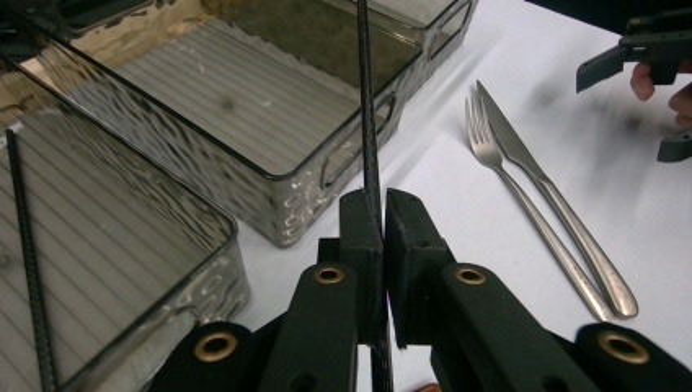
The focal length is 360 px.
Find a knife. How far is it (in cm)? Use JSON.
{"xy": [609, 280], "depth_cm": 23.8}
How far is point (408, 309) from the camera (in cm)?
8.2
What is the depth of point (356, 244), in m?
0.081
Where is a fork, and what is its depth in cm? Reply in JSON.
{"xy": [483, 144], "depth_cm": 30.3}
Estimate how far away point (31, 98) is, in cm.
27.1
